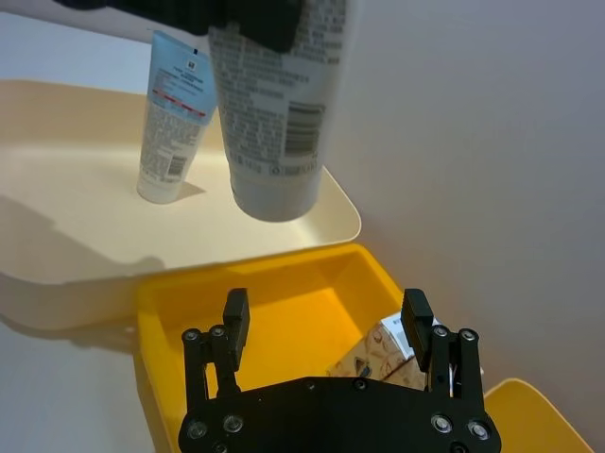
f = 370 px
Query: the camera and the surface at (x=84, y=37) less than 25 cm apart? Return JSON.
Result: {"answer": false}
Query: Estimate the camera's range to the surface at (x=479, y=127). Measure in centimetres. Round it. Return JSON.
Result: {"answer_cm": 32}
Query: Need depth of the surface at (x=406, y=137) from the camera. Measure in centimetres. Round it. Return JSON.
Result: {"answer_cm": 38}
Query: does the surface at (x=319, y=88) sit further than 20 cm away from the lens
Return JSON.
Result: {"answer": false}
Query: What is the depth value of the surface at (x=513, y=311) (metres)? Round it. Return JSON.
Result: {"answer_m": 0.31}
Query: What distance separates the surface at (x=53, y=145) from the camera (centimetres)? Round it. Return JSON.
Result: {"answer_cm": 41}
